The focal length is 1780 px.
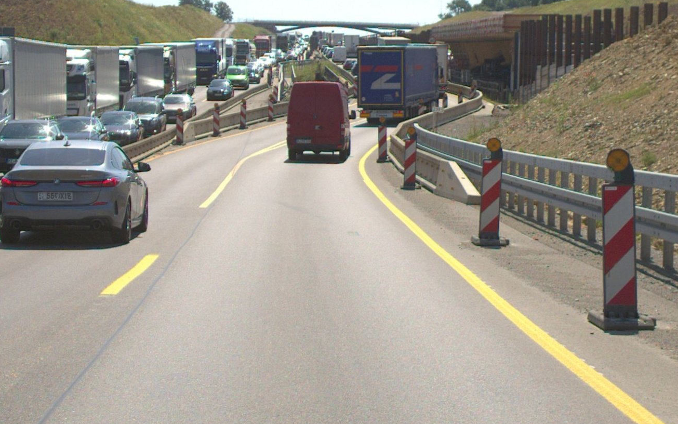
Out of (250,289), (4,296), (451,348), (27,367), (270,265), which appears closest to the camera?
(27,367)

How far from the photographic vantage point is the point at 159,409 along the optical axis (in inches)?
408

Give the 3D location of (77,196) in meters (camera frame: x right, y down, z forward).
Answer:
(-3.38, -0.20, 23.00)

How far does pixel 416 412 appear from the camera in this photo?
410 inches

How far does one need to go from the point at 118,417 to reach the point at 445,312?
6.64 metres

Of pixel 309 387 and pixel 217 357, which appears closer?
pixel 309 387

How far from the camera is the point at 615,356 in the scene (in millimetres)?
13243

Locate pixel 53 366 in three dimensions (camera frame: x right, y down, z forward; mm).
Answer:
(-1955, 1050, 12222)

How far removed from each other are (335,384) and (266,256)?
439 inches

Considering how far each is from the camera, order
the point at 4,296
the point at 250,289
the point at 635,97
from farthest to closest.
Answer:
the point at 635,97
the point at 250,289
the point at 4,296

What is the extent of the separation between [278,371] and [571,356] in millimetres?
2308

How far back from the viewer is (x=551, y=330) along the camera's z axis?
48.7ft

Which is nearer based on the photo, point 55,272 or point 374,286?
point 374,286

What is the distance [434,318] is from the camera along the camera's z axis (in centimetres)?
1569

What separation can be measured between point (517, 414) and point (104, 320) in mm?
5581

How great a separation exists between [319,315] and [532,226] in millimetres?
14906

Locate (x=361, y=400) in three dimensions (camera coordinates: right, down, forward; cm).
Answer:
(13, 113, 1074)

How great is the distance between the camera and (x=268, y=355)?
12.8 m

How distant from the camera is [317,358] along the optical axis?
1280 centimetres

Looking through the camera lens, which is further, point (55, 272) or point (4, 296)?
point (55, 272)

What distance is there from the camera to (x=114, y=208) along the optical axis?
2288cm

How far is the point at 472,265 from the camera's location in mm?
21546

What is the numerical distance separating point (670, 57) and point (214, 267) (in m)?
40.9
